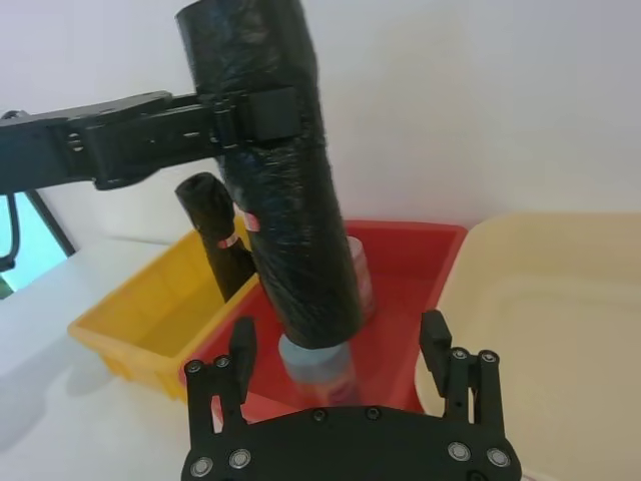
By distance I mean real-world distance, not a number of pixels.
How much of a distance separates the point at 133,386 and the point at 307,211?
1.143ft

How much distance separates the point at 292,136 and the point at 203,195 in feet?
0.873

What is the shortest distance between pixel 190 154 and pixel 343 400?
0.703 feet

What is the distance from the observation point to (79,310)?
56.2 centimetres

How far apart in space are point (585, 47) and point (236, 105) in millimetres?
281

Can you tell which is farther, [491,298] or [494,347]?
[491,298]

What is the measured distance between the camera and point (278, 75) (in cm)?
14.8

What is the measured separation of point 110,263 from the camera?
667mm

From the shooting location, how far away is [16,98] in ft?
2.178

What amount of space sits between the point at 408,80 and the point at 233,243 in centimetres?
24.8

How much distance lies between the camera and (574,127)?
0.318 meters

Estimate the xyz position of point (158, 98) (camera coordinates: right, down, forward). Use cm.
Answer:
(-6.5, -5.7, 15.6)

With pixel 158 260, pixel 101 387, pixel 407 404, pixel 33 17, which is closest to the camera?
pixel 407 404

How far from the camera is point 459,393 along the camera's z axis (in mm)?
133

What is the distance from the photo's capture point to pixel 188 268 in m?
0.523

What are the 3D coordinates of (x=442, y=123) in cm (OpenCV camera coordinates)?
(11.2, -10.9, 36.6)

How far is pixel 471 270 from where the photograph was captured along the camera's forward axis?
357mm

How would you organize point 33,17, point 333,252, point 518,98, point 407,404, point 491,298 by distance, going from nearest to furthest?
point 333,252 → point 407,404 → point 518,98 → point 491,298 → point 33,17

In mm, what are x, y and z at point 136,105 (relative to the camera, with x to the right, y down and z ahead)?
(-67, -49, 141)

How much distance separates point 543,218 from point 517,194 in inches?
1.25

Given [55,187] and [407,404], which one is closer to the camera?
[407,404]

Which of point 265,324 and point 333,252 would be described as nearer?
point 333,252

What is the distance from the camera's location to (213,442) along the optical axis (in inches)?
4.12
